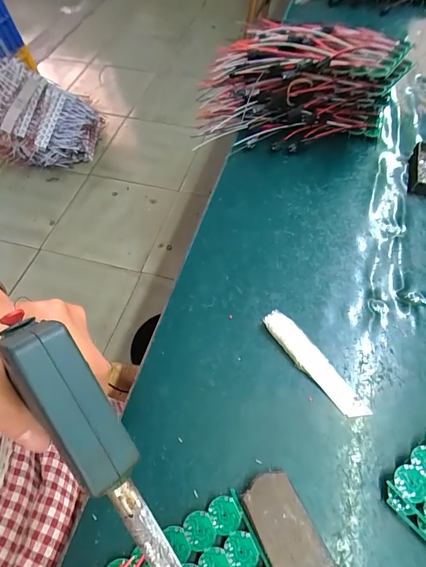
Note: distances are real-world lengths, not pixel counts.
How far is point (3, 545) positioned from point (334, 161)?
0.47m

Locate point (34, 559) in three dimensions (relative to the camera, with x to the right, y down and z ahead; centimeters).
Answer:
(-13.1, 20.3, 24.9)

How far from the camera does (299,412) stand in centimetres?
26.1

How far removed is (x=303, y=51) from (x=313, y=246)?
0.687ft

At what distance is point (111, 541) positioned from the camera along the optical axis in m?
0.22

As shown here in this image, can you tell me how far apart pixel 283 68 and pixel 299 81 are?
0.02 m

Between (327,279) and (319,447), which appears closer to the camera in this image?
(319,447)

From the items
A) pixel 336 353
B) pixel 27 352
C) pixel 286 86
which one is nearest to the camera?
pixel 27 352

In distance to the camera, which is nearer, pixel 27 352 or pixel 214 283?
pixel 27 352

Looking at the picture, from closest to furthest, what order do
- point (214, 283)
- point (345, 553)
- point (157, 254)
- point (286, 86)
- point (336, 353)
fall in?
point (345, 553) → point (336, 353) → point (214, 283) → point (286, 86) → point (157, 254)

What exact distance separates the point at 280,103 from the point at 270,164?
0.220ft

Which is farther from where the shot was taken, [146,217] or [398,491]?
[146,217]

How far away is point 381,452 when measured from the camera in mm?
243

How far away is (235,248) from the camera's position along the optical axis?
0.34 meters

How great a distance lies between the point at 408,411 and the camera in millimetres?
257

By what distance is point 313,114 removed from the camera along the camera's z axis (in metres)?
0.40

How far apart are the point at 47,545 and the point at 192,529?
124mm

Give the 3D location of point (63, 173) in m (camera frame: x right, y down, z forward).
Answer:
(-0.665, -0.488, 1.554)

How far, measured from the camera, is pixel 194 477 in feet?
0.79

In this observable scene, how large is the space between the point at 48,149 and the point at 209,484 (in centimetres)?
156.7

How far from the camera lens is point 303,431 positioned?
25.3 cm

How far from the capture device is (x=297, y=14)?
1.848 feet

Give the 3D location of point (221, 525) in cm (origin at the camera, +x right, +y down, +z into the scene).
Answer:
(0.6, 15.7, 21.8)
